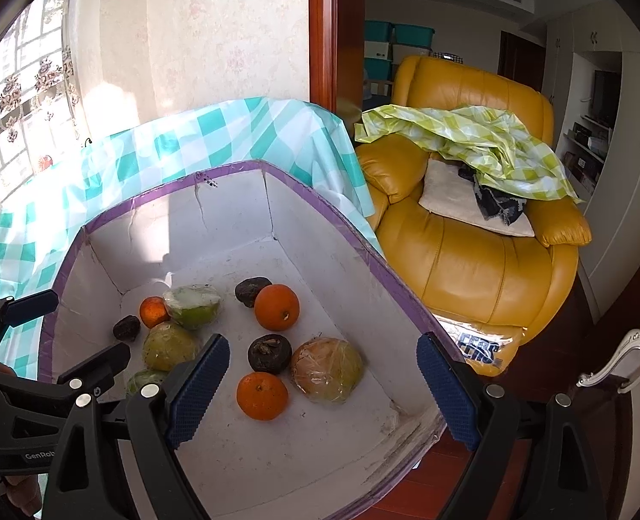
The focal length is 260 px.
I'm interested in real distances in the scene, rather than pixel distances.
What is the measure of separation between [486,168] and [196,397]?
936 mm

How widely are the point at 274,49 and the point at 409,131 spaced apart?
0.63 meters

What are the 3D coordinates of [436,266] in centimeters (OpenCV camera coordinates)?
(33.3, 1.8, 70.1)

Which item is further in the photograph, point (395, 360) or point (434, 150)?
point (434, 150)

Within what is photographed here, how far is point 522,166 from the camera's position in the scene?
707 millimetres

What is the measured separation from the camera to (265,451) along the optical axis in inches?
6.62

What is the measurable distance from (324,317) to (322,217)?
106 millimetres

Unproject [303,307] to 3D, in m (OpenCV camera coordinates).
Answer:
(-0.018, 0.050, 0.277)

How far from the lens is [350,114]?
0.72 metres

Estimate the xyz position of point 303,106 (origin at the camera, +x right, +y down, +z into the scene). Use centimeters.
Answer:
(-2.2, -20.1, 30.4)

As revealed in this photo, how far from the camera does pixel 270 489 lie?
0.14m

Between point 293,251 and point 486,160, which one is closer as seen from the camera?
point 293,251

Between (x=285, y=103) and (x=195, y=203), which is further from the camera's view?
(x=285, y=103)

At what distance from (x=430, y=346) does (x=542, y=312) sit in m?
0.87

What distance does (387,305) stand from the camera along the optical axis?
162 millimetres

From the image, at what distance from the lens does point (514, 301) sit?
62.7cm

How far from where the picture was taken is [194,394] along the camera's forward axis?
74mm

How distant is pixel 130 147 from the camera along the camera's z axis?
44.7 cm

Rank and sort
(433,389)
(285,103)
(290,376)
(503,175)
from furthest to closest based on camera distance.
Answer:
(503,175)
(285,103)
(290,376)
(433,389)

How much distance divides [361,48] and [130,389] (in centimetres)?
96.6

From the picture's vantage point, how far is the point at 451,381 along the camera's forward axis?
74mm

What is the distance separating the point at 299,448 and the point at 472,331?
74.8 cm

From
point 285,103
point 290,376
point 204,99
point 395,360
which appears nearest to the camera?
point 395,360
